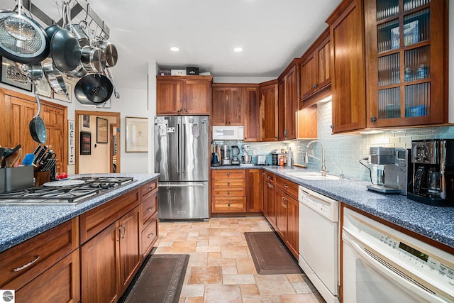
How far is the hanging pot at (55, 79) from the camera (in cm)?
179.3
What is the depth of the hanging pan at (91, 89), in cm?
200.4
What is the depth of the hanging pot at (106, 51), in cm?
182.9
